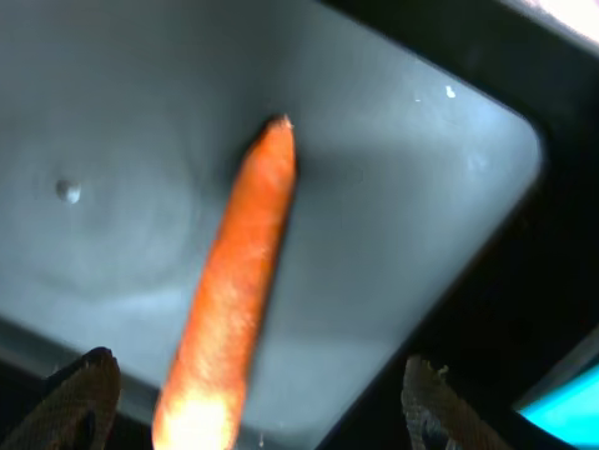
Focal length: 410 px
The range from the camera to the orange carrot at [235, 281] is 12.4 cm.
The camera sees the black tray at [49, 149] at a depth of 12.1 cm.
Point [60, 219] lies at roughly 13.0 cm from the camera.
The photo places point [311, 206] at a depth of 12.7 cm.
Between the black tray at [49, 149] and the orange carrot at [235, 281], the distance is 7.2 cm.
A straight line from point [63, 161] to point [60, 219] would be 2.0 cm long.
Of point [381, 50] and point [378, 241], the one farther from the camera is point [378, 241].
